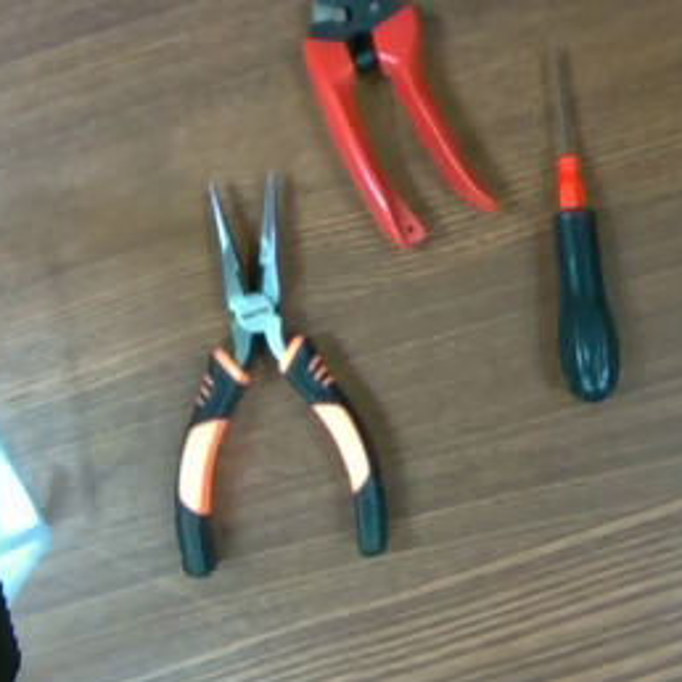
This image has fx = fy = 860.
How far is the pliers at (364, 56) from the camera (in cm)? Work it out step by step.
Actual size ≈ 4.9 cm
Opposite edges: (314, 77), (421, 34)
Apparent size = √((421 − 314)² + (77 − 34)²) = 115 px
Depth = focal length × actual size ÷ apparent size = 860 × 4.9 ÷ 115 = 36.6 cm
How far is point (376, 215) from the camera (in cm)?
35.0
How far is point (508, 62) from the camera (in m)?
0.37
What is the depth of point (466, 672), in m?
0.34
